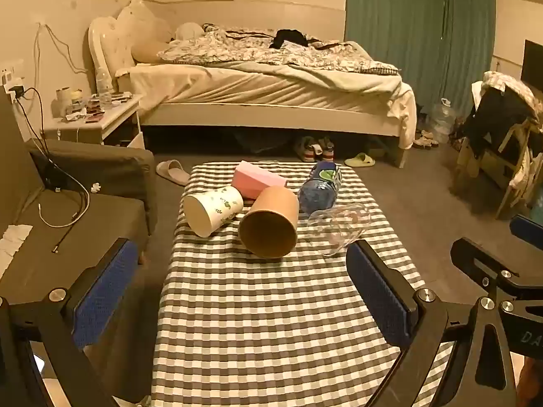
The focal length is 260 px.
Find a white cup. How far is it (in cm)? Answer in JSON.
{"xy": [208, 211], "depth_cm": 36.8}
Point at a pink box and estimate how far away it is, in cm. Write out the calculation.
Position in the image: (251, 179)
Edges: (251, 198), (263, 169)
Span in pixels = √((263 - 251)² + (198 - 169)²) = 31 px
Real span ≈ 5.8 cm
Depth = focal length × real span / span in pixels = 260 × 5.8 / 31 = 48.6 cm
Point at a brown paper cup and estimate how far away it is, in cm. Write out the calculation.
Position in the image: (267, 229)
Edges: (254, 253), (295, 194)
Span in pixels = √((295 - 254)² + (253 - 194)²) = 72 px
Real span ≈ 11.1 cm
Depth = focal length × real span / span in pixels = 260 × 11.1 / 72 = 40.1 cm
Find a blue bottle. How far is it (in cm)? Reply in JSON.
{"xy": [318, 192], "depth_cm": 43.5}
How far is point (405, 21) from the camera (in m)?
2.325
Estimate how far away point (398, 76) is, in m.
1.340
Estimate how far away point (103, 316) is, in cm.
7.7
